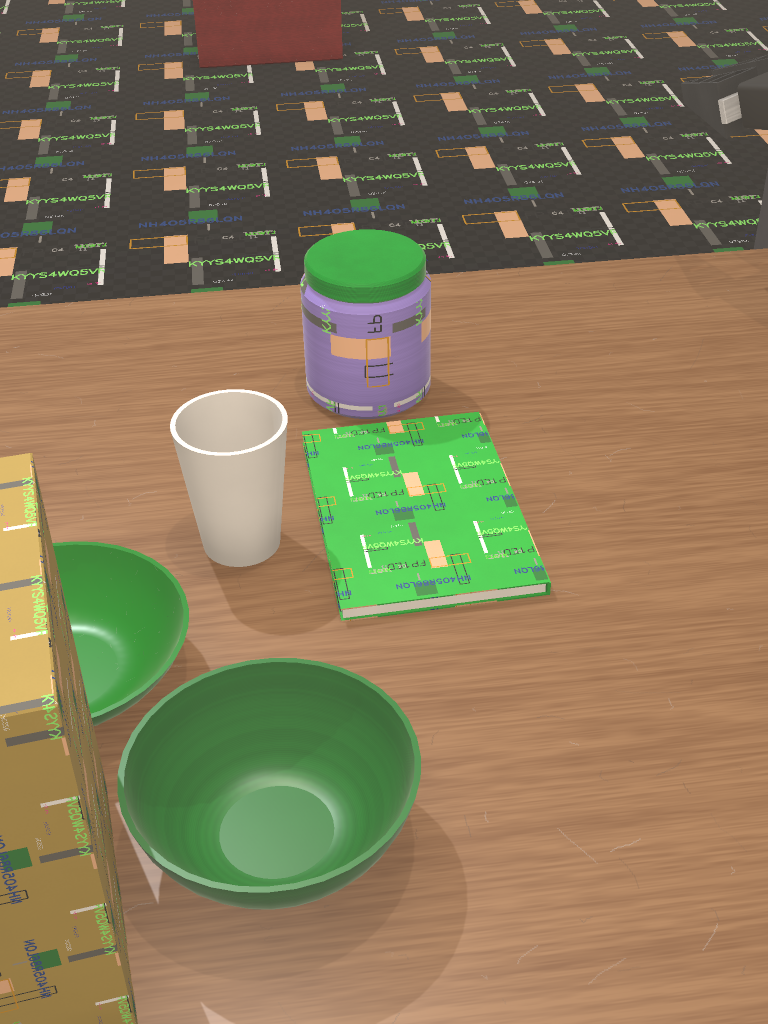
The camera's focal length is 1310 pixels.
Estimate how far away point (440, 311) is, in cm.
103.6
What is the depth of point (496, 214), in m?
2.614
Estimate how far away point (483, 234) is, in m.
2.546
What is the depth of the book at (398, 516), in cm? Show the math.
Real size ≈ 12.4 cm
Endpoints: (321, 526), (516, 501)
Apparent size = √((516 − 321)² + (526 − 501)²) = 197 px
Depth = focal length × real size / apparent size = 1310 × 12.4 / 197 = 82.5 cm
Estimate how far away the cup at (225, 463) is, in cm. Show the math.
Real size ≈ 10.6 cm
Endpoints: (220, 563), (230, 389)
Apparent size = √((230 − 220)² + (563 − 389)²) = 174 px
Depth = focal length × real size / apparent size = 1310 × 10.6 / 174 = 79.8 cm
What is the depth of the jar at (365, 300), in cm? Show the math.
Real size ≈ 13.1 cm
Endpoints: (365, 229), (365, 418)
Apparent size = 418 − 229 = 189 px
Depth = focal length × real size / apparent size = 1310 × 13.1 / 189 = 90.8 cm
